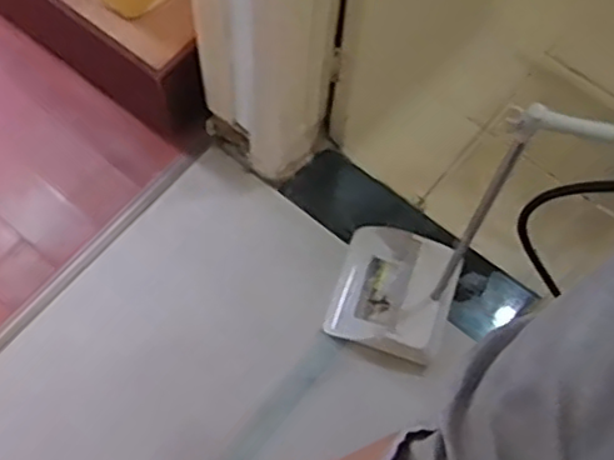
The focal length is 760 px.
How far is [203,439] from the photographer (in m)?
1.67

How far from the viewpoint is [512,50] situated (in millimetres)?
2089

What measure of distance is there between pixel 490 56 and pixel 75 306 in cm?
133.7

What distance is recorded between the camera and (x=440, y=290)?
1.60 m

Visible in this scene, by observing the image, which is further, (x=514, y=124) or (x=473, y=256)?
(x=473, y=256)

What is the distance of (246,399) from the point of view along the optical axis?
65.86 inches

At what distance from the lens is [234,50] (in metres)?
1.43

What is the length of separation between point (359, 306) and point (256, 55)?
0.58m

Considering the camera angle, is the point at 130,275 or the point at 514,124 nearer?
the point at 514,124

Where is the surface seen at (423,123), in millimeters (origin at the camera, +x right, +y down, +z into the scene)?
(285, -262, 1867)

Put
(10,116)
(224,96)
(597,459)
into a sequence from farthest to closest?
1. (10,116)
2. (224,96)
3. (597,459)

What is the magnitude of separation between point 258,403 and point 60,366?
1.426ft

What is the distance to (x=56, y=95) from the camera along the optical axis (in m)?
1.86

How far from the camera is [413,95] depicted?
6.149 ft

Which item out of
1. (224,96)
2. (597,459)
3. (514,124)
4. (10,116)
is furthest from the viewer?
(10,116)

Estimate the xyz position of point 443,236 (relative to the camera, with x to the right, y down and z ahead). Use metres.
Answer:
(0.301, 0.015, 1.687)

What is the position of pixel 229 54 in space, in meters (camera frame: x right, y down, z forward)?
(-0.149, -0.337, 1.449)

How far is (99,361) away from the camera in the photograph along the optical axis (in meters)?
1.64

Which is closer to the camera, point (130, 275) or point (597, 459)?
point (597, 459)

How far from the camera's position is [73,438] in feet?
5.34

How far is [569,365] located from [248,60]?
1271mm

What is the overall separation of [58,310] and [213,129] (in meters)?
0.53

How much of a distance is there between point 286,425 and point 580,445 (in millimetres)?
1497
